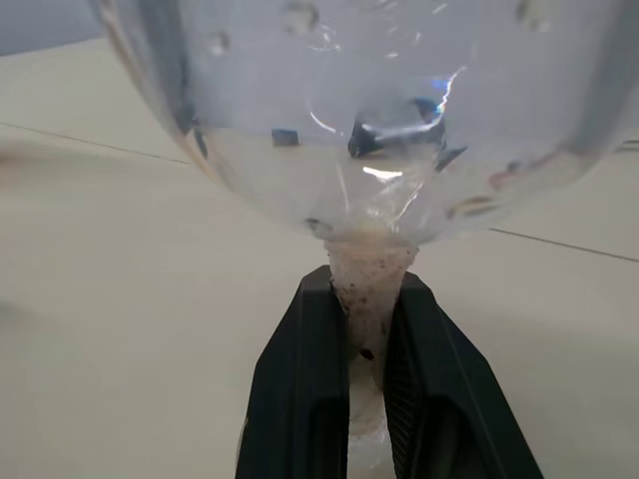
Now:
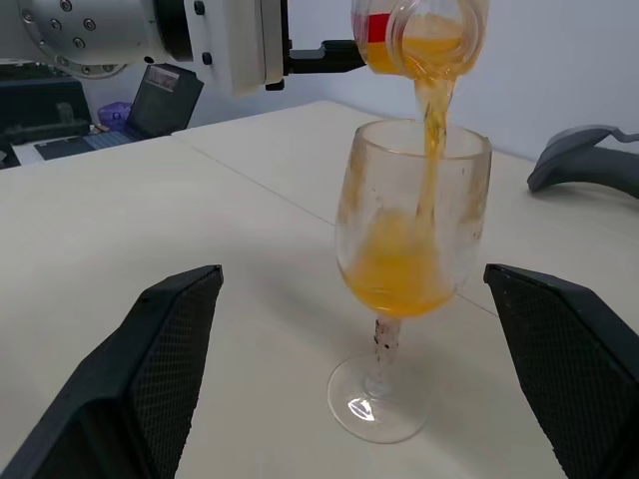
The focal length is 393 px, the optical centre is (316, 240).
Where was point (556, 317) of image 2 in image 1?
on the gripper
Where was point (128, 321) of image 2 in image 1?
on the gripper
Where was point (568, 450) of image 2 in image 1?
on the gripper
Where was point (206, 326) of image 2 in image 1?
on the gripper
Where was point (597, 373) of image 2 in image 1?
on the gripper
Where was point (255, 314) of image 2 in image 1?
out of view
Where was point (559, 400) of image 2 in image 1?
on the gripper
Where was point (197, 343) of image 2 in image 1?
on the gripper
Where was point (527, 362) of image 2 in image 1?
on the gripper
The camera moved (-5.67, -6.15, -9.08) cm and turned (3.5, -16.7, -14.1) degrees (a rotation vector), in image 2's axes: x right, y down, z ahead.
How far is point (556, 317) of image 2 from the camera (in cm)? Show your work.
In image 1: it moves with the camera, so can't triangulate
Estimated depth ≈ 7.4 cm
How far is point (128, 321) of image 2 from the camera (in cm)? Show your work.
In image 1: it moves with the camera, so can't triangulate
Estimated depth ≈ 6.9 cm
